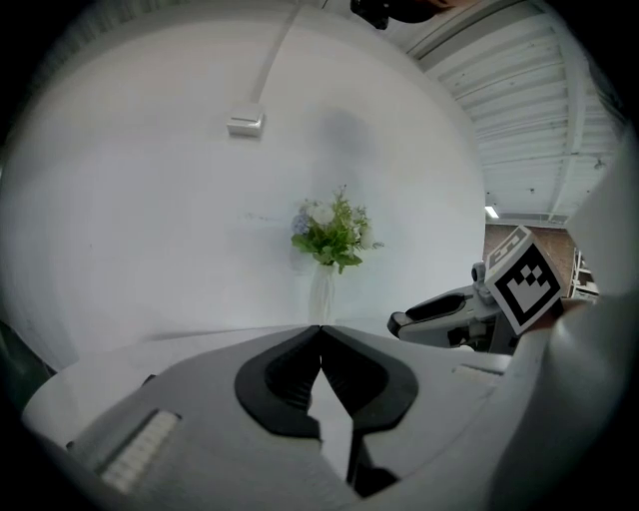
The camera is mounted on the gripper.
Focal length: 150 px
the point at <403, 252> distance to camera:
56.6 cm
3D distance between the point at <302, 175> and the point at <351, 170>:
16.8 cm
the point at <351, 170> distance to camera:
44.1 cm
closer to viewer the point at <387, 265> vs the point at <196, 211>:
The point at <196, 211>
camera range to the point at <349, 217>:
27.6 cm
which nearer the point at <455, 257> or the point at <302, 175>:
The point at <302, 175>
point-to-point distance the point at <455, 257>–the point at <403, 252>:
56.2 cm
